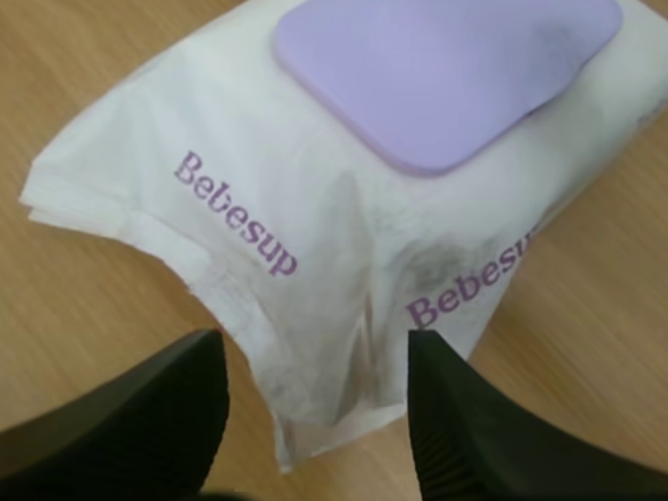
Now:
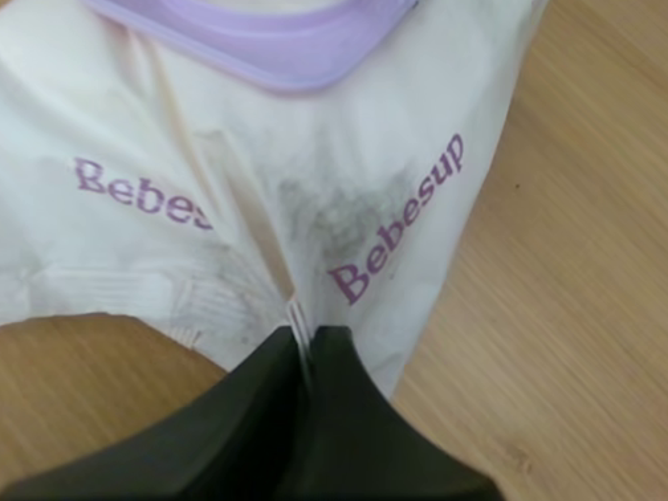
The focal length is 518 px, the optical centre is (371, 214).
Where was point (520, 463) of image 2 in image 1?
hidden
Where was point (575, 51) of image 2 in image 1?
hidden
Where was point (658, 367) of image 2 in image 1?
[652, 354]
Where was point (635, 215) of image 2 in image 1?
[638, 211]
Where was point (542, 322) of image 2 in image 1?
[541, 313]
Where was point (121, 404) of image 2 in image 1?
hidden
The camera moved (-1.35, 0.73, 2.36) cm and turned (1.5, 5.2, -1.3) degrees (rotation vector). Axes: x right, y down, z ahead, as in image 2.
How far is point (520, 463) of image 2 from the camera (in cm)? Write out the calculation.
In image 1: hidden, so can't triangulate
Estimated depth ≈ 15.5 cm
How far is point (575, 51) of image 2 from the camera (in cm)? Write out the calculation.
In image 1: hidden, so can't triangulate
Estimated depth ≈ 26.7 cm
